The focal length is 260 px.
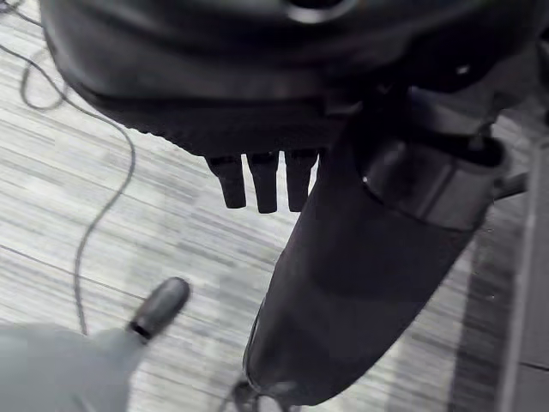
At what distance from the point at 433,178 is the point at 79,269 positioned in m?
0.732

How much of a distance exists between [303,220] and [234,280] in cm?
59.6

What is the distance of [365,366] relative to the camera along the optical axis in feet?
0.262

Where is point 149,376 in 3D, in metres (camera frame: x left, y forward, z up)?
(0.286, 0.550, -0.335)

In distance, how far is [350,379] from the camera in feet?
0.278

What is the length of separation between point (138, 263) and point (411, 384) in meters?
0.731

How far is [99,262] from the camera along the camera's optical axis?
58.7 cm

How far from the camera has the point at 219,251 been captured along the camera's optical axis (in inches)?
25.02

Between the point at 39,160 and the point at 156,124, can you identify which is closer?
the point at 156,124

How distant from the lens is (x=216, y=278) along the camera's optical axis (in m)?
0.623

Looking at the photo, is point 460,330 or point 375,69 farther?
point 460,330

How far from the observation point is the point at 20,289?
0.559 metres

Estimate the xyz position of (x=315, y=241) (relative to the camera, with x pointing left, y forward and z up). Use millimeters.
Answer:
(-7, 62, -6)

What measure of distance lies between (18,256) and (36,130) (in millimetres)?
304

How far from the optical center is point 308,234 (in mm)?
64

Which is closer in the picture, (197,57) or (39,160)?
(197,57)

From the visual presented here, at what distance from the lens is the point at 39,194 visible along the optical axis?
23.53 inches

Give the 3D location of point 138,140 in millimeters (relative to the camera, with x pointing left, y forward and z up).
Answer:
(365, 646, 193)

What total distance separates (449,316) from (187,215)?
0.737 metres

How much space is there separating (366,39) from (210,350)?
2.176 feet

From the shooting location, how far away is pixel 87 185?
2.037 ft
